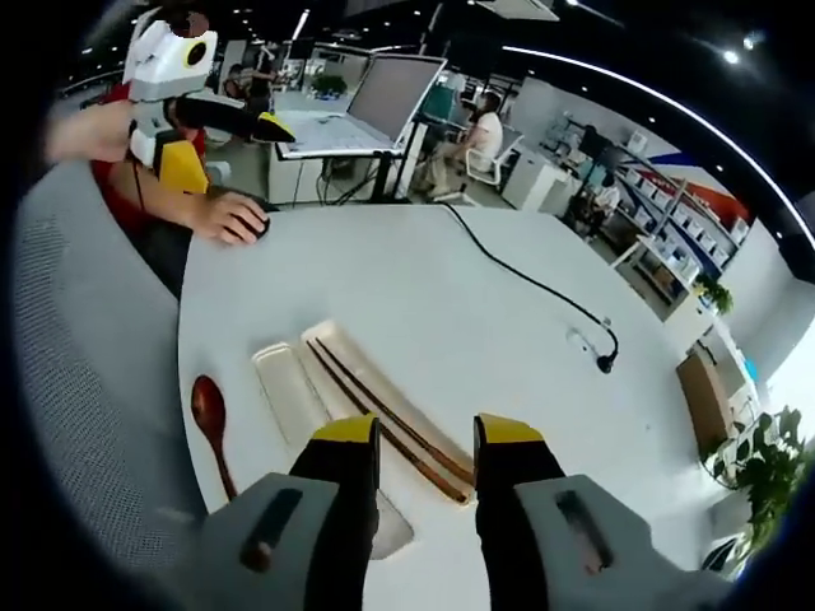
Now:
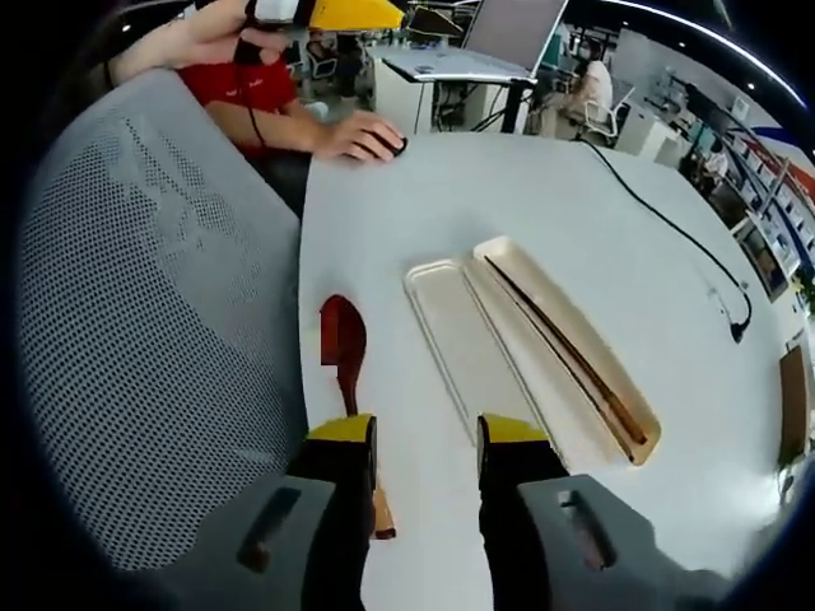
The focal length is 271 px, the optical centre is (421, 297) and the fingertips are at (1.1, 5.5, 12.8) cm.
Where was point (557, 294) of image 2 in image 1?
[372, 368]
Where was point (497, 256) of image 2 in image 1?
[326, 337]
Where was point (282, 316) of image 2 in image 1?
[165, 392]
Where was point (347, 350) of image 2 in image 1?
[213, 423]
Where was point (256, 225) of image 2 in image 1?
[143, 310]
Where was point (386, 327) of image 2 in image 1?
[240, 402]
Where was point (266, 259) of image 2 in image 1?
[151, 338]
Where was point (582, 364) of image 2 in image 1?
[401, 425]
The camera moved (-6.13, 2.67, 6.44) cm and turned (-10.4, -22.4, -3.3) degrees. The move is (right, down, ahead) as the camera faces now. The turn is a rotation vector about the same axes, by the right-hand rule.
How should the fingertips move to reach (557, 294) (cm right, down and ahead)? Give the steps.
Match in image 1: (372, 368)
Lens distortion: too large to triangulate
Depth ≈ 22.1 cm
Right of the camera ≈ 12.1 cm
Down from the camera ≈ -0.2 cm
From the fingertips = (right, down, depth) - fingertips = (12.1, -0.2, 22.1) - (1.1, 5.5, 12.8) = (11.0, -5.7, 9.3) cm
Would the fingertips close on that exact spot? no
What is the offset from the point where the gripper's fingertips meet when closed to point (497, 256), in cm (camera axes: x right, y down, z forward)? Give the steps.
Match in image 1: (326, 337)
Lens distortion: too large to triangulate
Depth ≈ 25.1 cm
Right of the camera ≈ 7.3 cm
Down from the camera ≈ -3.9 cm
From the fingertips = (right, down, depth) - fingertips = (7.3, -3.9, 25.1) - (1.1, 5.5, 12.8) = (6.2, -9.4, 12.3) cm
Would the fingertips close on that exact spot? no
